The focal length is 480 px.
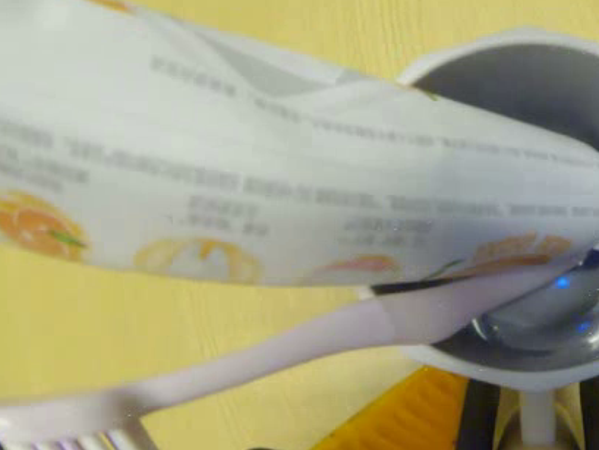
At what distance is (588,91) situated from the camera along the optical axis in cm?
7.6

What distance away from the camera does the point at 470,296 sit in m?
0.082

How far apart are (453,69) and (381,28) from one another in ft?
0.629

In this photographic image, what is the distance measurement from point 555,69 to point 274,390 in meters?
0.219

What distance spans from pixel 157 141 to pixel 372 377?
0.193 metres

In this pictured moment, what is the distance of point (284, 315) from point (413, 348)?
0.519 feet

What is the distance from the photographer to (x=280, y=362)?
7.9 cm

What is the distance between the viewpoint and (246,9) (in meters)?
0.307

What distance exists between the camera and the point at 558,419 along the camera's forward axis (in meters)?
0.090

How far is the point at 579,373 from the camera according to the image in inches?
2.85

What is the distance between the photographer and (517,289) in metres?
0.085

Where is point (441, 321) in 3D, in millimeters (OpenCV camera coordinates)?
(24, 20, 81)

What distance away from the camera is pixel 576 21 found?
201 millimetres

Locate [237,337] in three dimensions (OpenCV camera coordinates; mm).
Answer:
(-38, 68, 252)

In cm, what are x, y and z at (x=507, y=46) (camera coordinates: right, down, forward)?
(3.8, -3.9, 7.7)

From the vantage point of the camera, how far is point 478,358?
8.7 centimetres

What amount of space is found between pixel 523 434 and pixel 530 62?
3.67 inches

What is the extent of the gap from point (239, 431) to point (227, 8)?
1.016 ft
